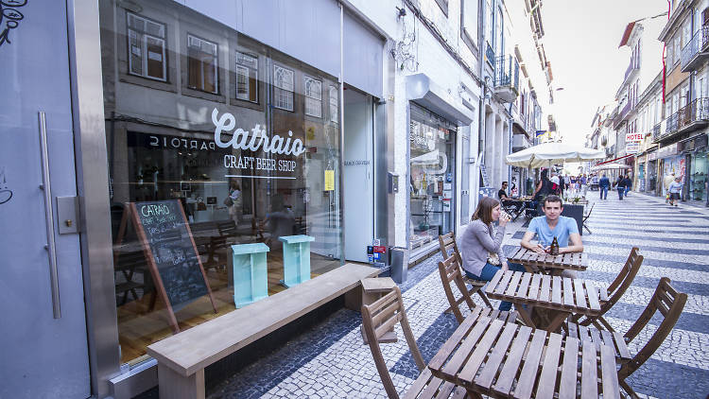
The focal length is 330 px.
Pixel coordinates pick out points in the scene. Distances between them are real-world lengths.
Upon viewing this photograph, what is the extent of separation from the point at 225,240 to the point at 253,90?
175 cm

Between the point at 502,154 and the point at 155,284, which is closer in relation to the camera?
the point at 155,284

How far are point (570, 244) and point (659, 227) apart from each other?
9.07 metres

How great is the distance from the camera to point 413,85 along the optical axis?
569 cm

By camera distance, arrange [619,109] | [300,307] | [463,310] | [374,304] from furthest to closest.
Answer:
1. [619,109]
2. [463,310]
3. [300,307]
4. [374,304]

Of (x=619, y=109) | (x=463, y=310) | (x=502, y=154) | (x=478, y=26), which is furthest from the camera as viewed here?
(x=619, y=109)

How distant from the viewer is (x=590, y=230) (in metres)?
9.67

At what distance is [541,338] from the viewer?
5.93ft

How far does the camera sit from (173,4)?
278 centimetres

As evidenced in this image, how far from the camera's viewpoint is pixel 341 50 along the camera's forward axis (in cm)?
446

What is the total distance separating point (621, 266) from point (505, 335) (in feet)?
17.8

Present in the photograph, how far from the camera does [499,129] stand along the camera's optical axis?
49.3 feet

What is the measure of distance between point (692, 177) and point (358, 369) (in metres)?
26.4

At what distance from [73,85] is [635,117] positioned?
46140mm

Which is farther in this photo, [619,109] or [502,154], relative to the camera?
[619,109]

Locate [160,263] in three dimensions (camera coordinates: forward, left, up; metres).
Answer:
(2.92, 1.70, -0.56)

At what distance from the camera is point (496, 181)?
14727 millimetres

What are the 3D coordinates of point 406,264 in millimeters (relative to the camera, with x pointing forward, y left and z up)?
(5133, -809, -999)

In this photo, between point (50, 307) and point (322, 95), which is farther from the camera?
point (322, 95)

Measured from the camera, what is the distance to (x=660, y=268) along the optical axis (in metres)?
5.55

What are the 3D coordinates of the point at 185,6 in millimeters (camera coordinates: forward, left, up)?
(2758, 1398, 1602)

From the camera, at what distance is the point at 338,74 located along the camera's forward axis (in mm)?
4441

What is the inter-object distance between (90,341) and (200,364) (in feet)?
2.48
